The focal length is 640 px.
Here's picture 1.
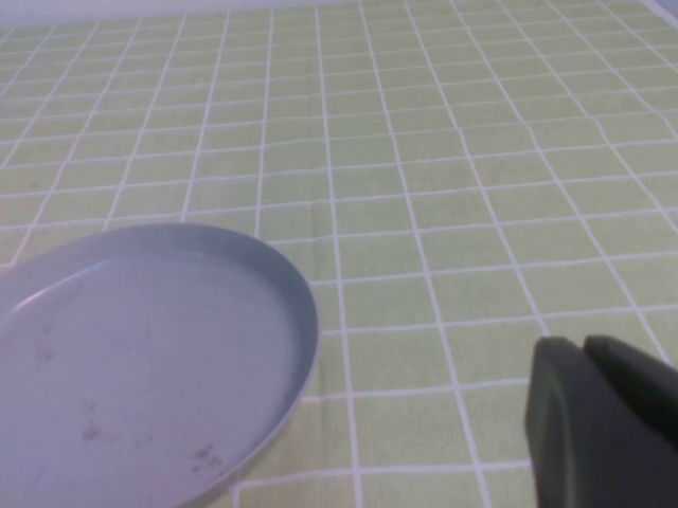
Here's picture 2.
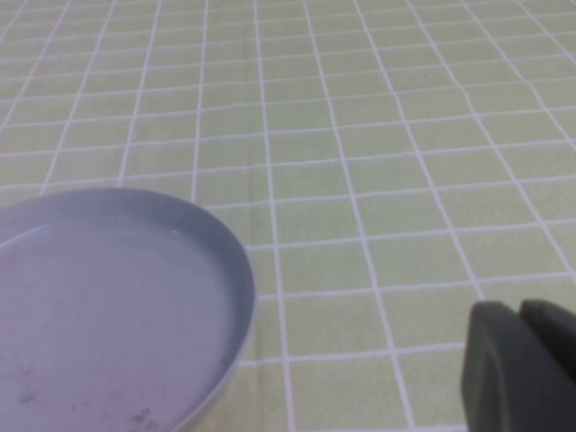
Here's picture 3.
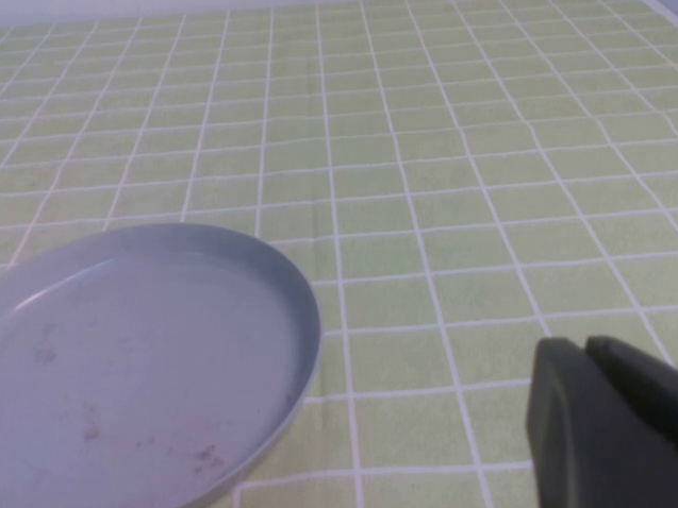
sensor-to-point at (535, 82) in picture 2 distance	0.509 m
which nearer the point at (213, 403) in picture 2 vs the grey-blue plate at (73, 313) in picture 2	The point at (213, 403) in picture 2
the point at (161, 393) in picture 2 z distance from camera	0.292 m
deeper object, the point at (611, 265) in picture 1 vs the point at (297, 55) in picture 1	The point at (297, 55) in picture 1
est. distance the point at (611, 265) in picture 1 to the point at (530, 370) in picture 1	0.099 m
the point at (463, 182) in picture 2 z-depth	0.413 m
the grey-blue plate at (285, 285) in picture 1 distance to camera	0.350 m
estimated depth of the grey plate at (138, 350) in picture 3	0.331 m
